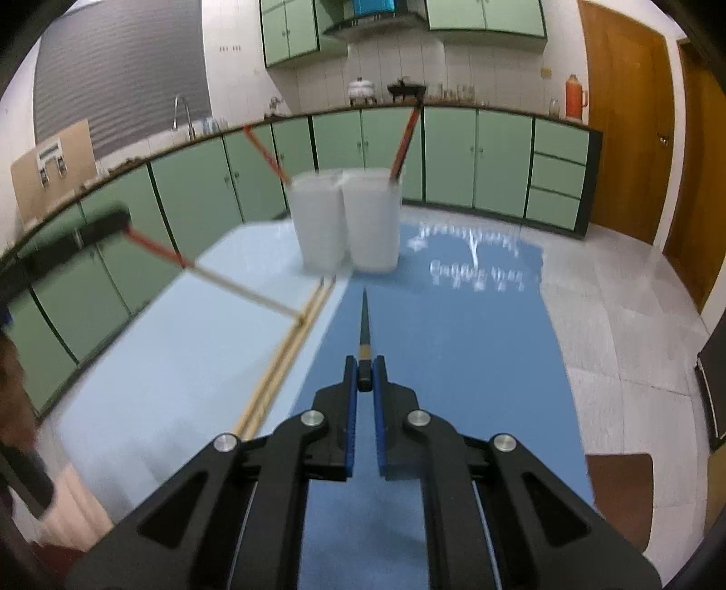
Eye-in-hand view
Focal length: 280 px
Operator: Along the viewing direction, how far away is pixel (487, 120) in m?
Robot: Somewhere near 1.36 m.
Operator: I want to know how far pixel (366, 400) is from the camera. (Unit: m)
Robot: 0.23 m or so.
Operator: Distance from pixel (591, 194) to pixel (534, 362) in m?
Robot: 1.79 m
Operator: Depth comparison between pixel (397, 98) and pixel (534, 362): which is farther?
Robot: Pixel (397, 98) is further.
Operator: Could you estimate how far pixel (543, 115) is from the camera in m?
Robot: It's about 1.15 m away.
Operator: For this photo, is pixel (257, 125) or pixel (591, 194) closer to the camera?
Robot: The closer one is pixel (591, 194).
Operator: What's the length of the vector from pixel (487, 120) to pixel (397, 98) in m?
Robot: Straight line: 0.81 m.
